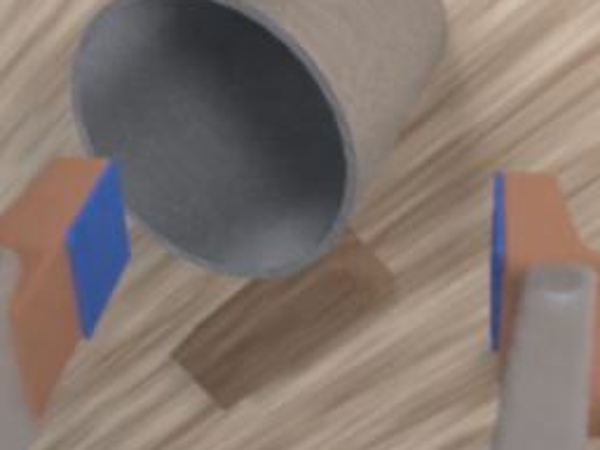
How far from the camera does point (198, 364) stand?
0.453 meters

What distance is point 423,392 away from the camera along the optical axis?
0.432m

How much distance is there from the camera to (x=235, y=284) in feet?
1.482

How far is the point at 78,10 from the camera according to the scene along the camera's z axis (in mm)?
416

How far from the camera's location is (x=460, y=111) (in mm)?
355

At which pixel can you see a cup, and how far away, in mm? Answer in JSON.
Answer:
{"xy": [247, 106], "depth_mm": 349}

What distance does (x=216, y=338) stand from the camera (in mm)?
439
